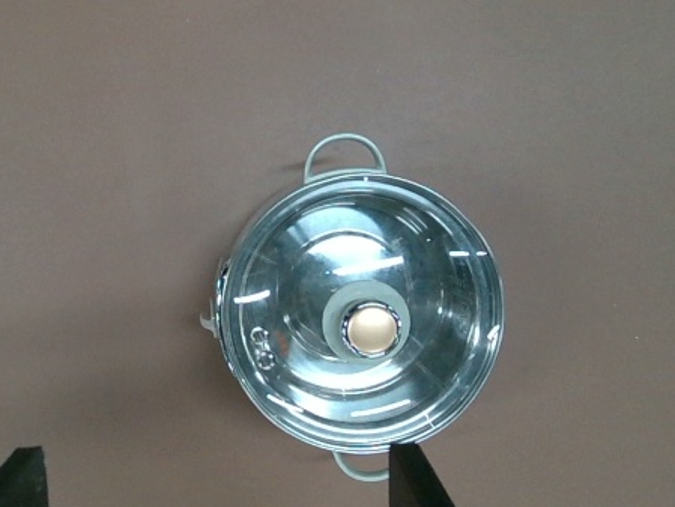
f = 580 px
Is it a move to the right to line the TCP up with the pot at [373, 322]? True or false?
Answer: True
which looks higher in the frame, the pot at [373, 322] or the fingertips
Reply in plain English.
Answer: The pot at [373, 322] is higher in the frame.
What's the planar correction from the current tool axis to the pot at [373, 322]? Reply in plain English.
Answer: The in-plane displacement from the gripper axis to the pot at [373, 322] amounts to 4.1 inches to the right and 1.3 inches down.
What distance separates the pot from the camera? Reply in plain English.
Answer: Looking through the camera, the pot is about 17.5 inches away.
